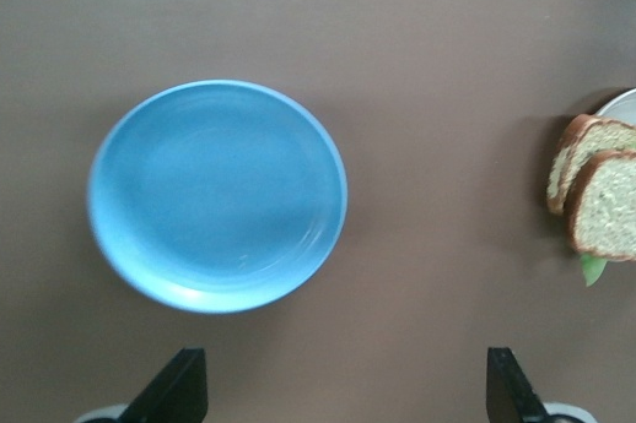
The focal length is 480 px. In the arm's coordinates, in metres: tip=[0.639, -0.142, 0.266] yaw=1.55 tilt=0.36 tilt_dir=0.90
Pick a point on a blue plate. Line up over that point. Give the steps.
Blue plate: pixel (217, 185)
Where the gripper would land: (277, 164)
Gap right in the image ≈ -0.052 m
Gap up in the image ≈ -0.015 m
Image right, in the arm's axes = (cos(yaw), sin(yaw)) = (cos(1.55), sin(1.55)) = (0.021, 1.000)
Image up, in the arm's axes = (-sin(yaw), cos(yaw)) = (-1.000, 0.021)
Move = gap right × image right + gap up × image up = -0.052 × (0.021, 1.000) + (-0.015) × (-1.000, 0.021) = (0.014, -0.052) m
Goal = tip + move = (0.639, -0.142) + (0.014, -0.052) = (0.653, -0.194) m
Length of the move = √(0.014² + (-0.052)²) = 0.054 m
Already lined up (within 0.02 m)? 0.054 ≥ 0.02, so no
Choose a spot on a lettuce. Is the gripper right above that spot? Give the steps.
Lettuce: pixel (593, 265)
Where the gripper would land: (277, 164)
Gap right in the image ≈ 0.317 m
Gap up in the image ≈ -0.134 m
Image right, in the arm's axes = (cos(yaw), sin(yaw)) = (cos(1.55), sin(1.55)) = (0.021, 1.000)
Image up, in the arm's axes = (-sin(yaw), cos(yaw)) = (-1.000, 0.021)
Move = gap right × image right + gap up × image up = 0.317 × (0.021, 1.000) + (-0.134) × (-1.000, 0.021) = (0.141, 0.314) m
Goal = tip + move = (0.639, -0.142) + (0.141, 0.314) = (0.780, 0.172) m
Length of the move = √(0.141² + 0.314²) = 0.344 m
Lined up (within 0.02 m)? 0.344 ≥ 0.02, so no
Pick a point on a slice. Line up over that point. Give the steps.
Slice: pixel (629, 196)
Where the gripper would land: (277, 164)
Gap right in the image ≈ 0.319 m
Gap up in the image ≈ -0.047 m
Image right, in the arm's axes = (cos(yaw), sin(yaw)) = (cos(1.55), sin(1.55)) = (0.021, 1.000)
Image up, in the arm's axes = (-sin(yaw), cos(yaw)) = (-1.000, 0.021)
Move = gap right × image right + gap up × image up = 0.319 × (0.021, 1.000) + (-0.047) × (-1.000, 0.021) = (0.054, 0.318) m
Goal = tip + move = (0.639, -0.142) + (0.054, 0.318) = (0.693, 0.176) m
Length of the move = √(0.054² + 0.318²) = 0.323 m
Already lined up (within 0.02 m)? 0.323 ≥ 0.02, so no
